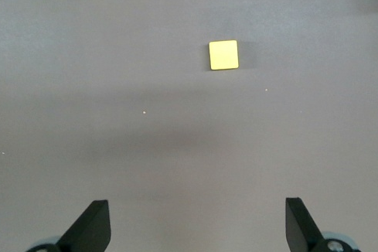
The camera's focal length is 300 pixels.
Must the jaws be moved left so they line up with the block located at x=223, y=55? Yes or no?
No.
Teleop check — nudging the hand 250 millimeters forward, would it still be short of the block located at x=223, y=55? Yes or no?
Yes.
